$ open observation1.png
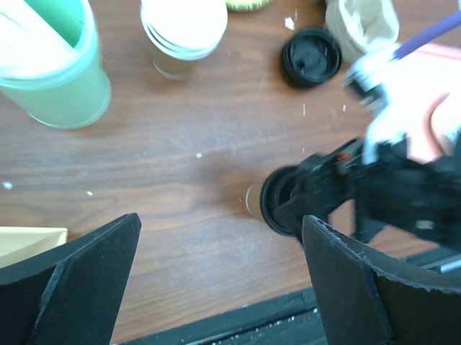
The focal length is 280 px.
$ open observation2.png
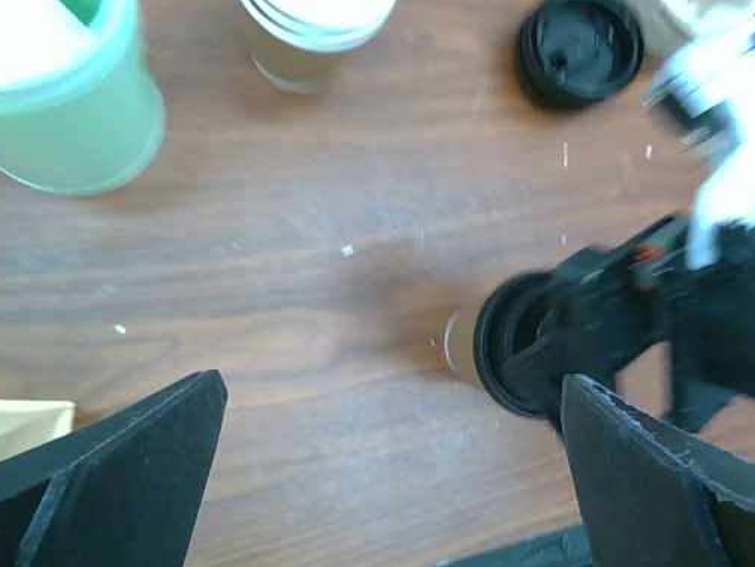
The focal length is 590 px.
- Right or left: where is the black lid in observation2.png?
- Right.
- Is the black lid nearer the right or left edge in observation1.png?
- Right.
